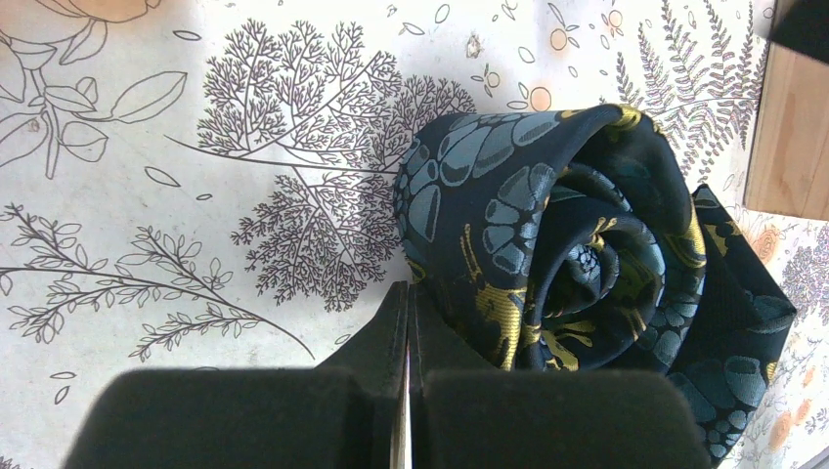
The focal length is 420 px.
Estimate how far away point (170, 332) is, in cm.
12.0
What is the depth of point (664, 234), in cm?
13.5
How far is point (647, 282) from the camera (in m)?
0.132
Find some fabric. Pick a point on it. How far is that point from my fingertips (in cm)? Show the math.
Where the fingertips would meet: pixel (410, 292), depth: about 14.9 cm
Fabric: pixel (589, 271), depth: about 12.5 cm
Ahead = object depth - fingertip depth = 12.5 - 14.9 = -2.4 cm
Right of the fingertips: about 5.4 cm
Down from the fingertips: about -0.9 cm
Distance = sqrt(ahead^2 + right^2 + down^2) = sqrt((-2.4)^2 + 5.4^2 + (-0.9)^2) = 6.0 cm
